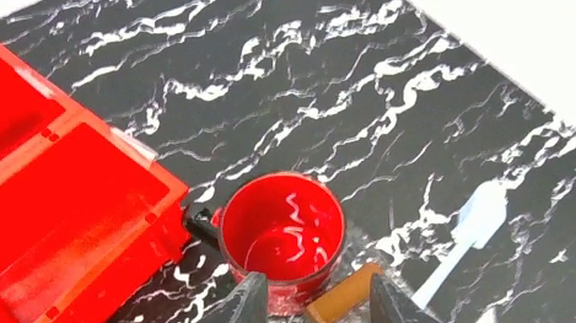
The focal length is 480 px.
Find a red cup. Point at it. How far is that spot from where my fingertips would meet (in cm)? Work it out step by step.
Where the fingertips would meet: at (320, 287), depth ≈ 14.9 cm
Red cup: at (281, 225), depth ≈ 40.7 cm
Forward = object depth − fingertip depth = 40.7 − 14.9 = 25.8 cm
Right of the fingertips ≈ -3.6 cm
Down from the fingertips ≈ -1.9 cm
Total distance = √(forward² + right² + down²) = √(25.8² + (-3.6)² + (-1.9)²) = 26.1 cm
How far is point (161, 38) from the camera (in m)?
0.534
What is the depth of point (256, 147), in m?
0.470
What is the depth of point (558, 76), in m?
0.474
